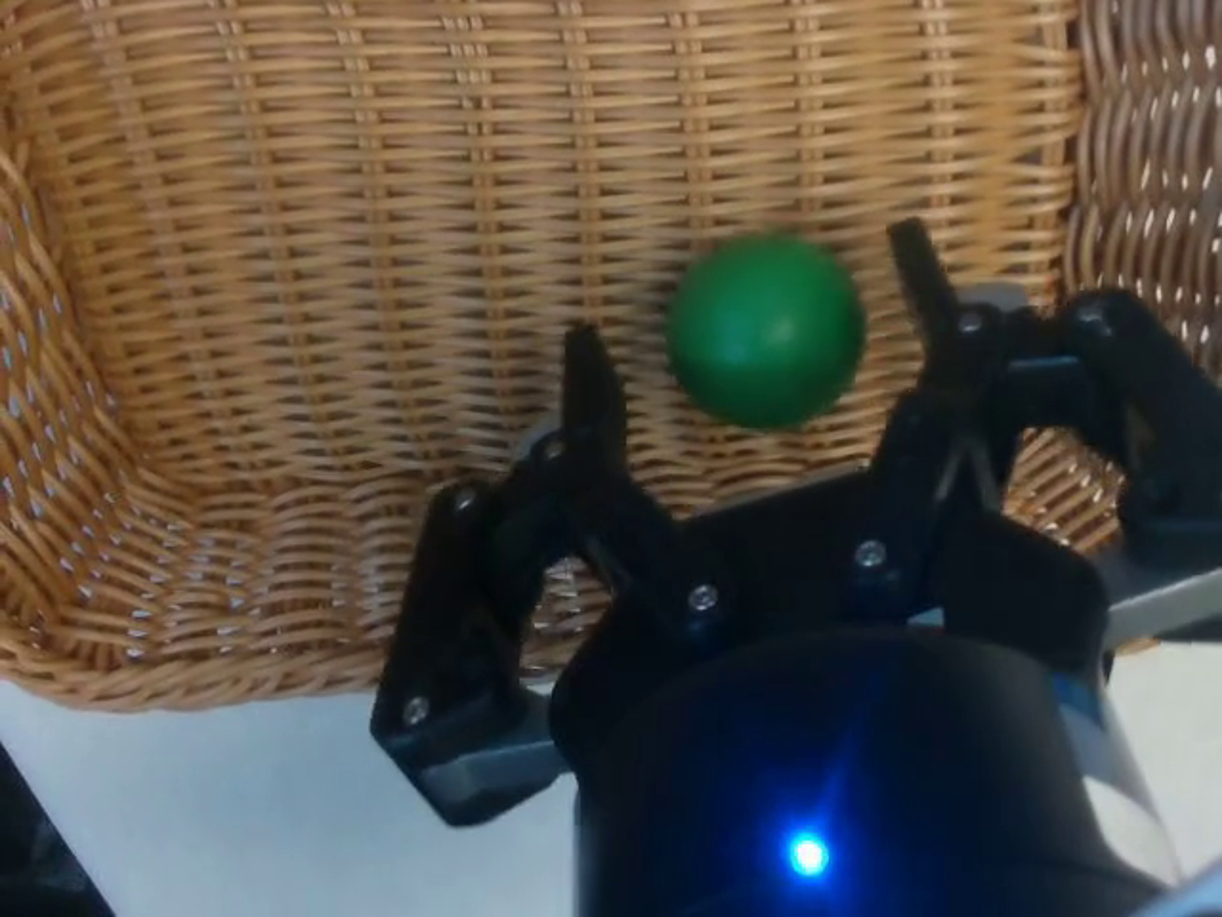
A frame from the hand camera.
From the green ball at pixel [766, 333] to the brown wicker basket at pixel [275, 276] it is 12.0 centimetres.
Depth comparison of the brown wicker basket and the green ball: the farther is the brown wicker basket.
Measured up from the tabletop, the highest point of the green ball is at 5.3 centimetres.
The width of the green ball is 4.2 centimetres.
